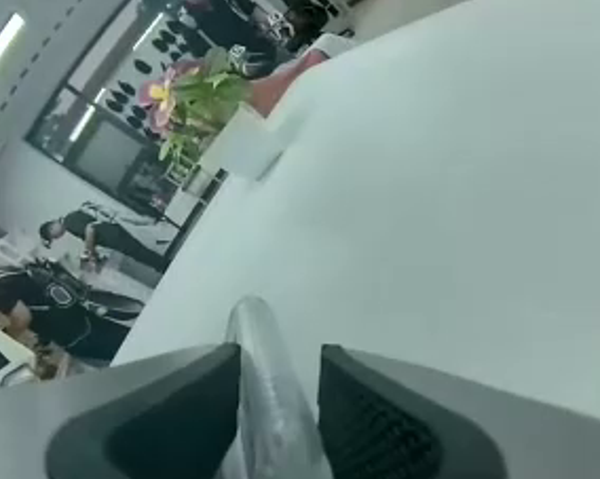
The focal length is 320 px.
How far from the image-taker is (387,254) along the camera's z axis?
14.8 centimetres

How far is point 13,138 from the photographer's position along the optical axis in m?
3.148

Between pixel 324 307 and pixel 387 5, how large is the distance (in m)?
3.518

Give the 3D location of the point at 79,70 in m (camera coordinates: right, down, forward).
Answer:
(-2.921, -2.146, 3.296)

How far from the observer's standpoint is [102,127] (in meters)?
3.685

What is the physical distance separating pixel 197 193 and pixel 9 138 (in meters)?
2.673

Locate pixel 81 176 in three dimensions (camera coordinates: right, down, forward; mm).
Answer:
(-2974, -791, 3750)

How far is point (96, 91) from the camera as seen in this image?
3492 millimetres

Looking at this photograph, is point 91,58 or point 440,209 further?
point 91,58

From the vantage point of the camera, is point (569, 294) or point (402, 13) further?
point (402, 13)

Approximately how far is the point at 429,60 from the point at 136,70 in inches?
182.23

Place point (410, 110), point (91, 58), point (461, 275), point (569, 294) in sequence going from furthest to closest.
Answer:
1. point (91, 58)
2. point (410, 110)
3. point (461, 275)
4. point (569, 294)

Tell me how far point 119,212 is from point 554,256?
15.707 feet

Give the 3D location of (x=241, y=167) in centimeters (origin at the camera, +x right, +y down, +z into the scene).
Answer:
(-6.2, -7.6, 32.9)

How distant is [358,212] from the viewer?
0.181 meters

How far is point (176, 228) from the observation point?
433.0 cm

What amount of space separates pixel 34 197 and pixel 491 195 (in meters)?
4.942

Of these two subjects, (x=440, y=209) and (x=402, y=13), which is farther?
(x=402, y=13)

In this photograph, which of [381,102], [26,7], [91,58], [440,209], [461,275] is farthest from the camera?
[91,58]

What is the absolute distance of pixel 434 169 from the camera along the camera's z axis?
14.8 centimetres

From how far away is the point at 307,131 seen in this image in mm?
307

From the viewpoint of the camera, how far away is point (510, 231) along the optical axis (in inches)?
4.12

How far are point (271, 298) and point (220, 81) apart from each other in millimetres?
212
